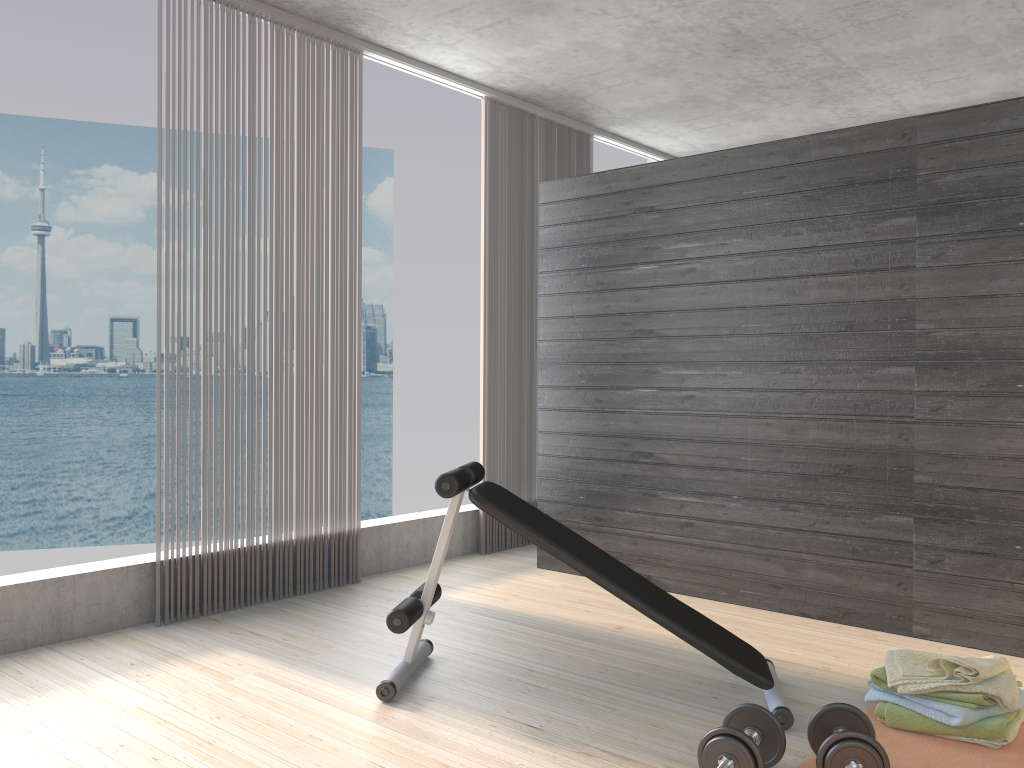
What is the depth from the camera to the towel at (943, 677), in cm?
277.6
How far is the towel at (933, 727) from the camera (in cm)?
275.6
